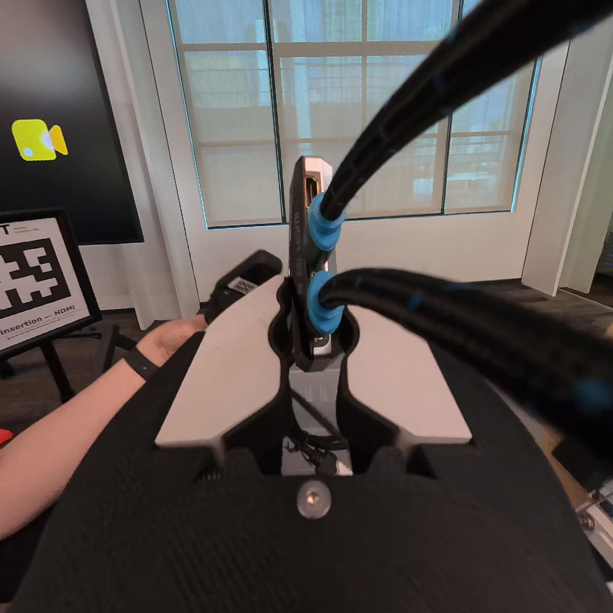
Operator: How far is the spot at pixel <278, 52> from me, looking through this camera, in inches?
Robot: 89.2 in.
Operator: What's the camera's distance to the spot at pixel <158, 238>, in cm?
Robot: 247.0 cm.
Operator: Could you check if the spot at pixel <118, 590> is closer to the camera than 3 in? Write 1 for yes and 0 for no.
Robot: 1
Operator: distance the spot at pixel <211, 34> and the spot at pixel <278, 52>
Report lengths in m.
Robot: 0.520 m.
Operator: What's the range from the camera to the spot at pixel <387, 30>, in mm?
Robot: 2239 mm.
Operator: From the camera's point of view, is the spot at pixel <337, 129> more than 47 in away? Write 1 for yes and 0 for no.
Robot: 1
